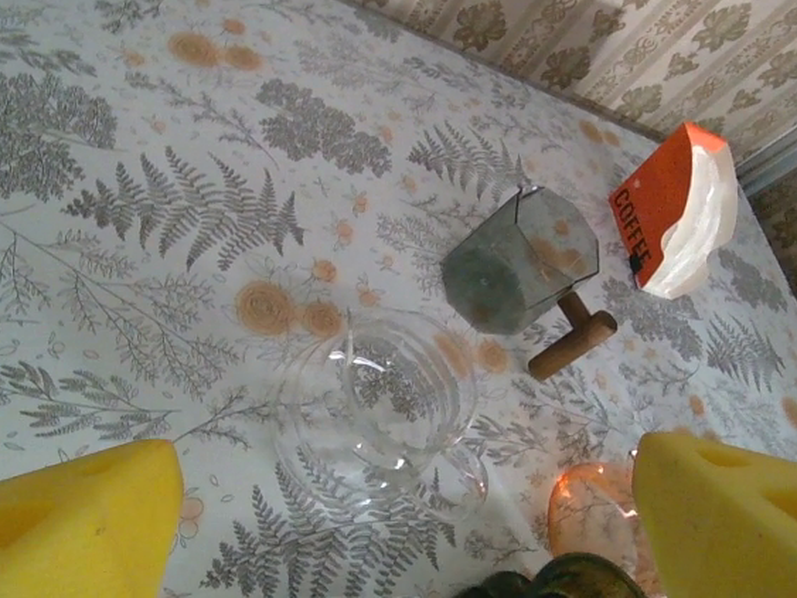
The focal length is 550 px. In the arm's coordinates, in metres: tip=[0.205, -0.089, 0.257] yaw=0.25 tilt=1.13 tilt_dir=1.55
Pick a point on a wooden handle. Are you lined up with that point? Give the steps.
Wooden handle: pixel (592, 329)
Where the gripper would land if lowered vertically: (165, 581)
Gap right in the picture ~ 0.242 m
Gap up in the picture ~ 0.158 m
Picture right, in the arm's axes = (cos(yaw), sin(yaw)) = (cos(0.25), sin(0.25)) = (0.969, 0.247)
Picture up, in the arm's axes = (-sin(yaw), cos(yaw)) = (-0.247, 0.969)
Move = gap right * picture right + gap up * picture up = 0.242 * (0.969, 0.247) + 0.158 * (-0.247, 0.969) = (0.195, 0.213) m
Goal = tip + move = (0.205, -0.089) + (0.195, 0.213) = (0.400, 0.124) m
Length of the move = sqrt(0.195**2 + 0.213**2) = 0.289 m
Lined up (within 0.02 m)? 0.289 >= 0.02, so no
